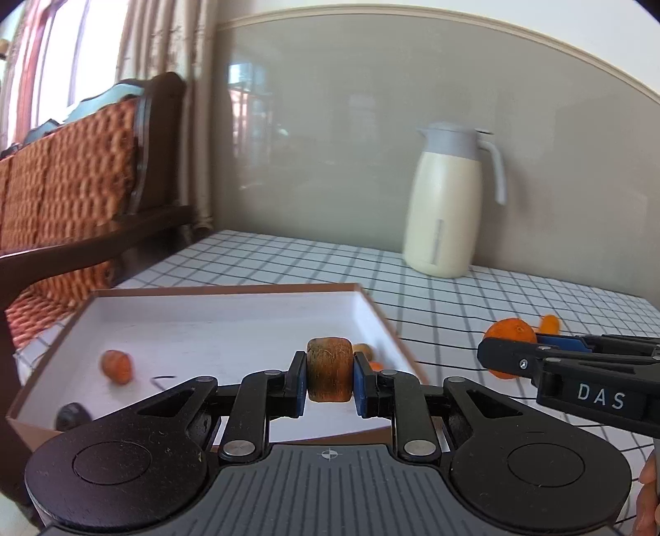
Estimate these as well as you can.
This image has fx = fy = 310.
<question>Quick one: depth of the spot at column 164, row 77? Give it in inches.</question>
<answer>The photo places the spot at column 164, row 77 at a depth of 20.0 inches.</answer>
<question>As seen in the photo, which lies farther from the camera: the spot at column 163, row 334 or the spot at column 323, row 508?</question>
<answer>Of the spot at column 163, row 334 and the spot at column 323, row 508, the more remote from the camera is the spot at column 163, row 334.</answer>
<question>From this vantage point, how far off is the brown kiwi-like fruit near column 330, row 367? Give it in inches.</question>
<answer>From the viewpoint of this photo, the brown kiwi-like fruit near column 330, row 367 is 5.3 inches away.</answer>
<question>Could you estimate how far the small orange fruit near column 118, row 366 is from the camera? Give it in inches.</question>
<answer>The depth of the small orange fruit near column 118, row 366 is 8.8 inches.</answer>
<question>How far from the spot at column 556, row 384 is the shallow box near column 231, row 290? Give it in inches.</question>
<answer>As the crow flies, the shallow box near column 231, row 290 to the spot at column 556, row 384 is 12.7 inches.</answer>
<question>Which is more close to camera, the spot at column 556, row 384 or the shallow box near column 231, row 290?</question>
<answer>The nearer to the camera, of the spot at column 556, row 384 and the shallow box near column 231, row 290, is the spot at column 556, row 384.</answer>
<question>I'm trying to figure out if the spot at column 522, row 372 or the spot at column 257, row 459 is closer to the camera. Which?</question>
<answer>Of the spot at column 522, row 372 and the spot at column 257, row 459, the lower depth value goes to the spot at column 257, row 459.</answer>
